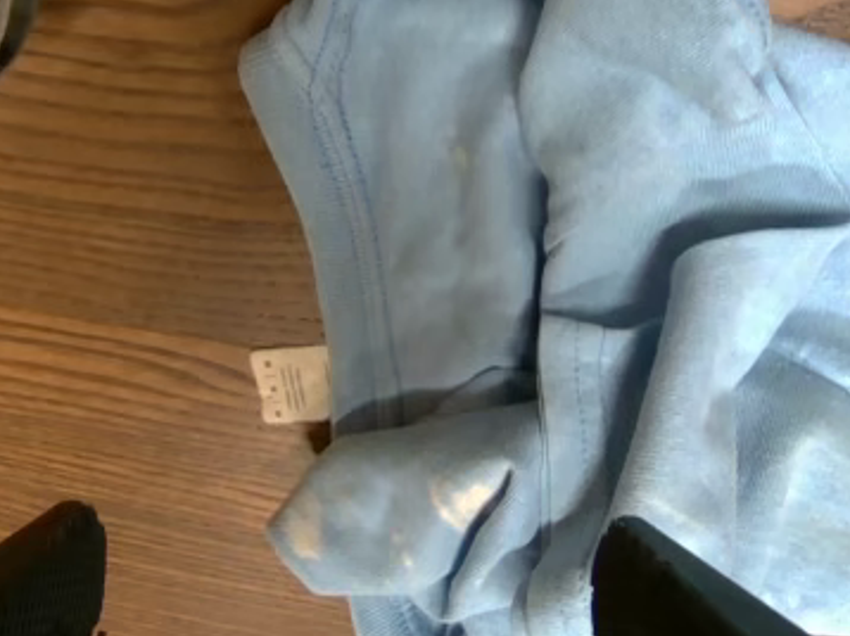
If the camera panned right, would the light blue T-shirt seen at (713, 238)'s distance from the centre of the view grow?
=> No
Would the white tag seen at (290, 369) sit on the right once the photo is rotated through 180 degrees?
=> Yes
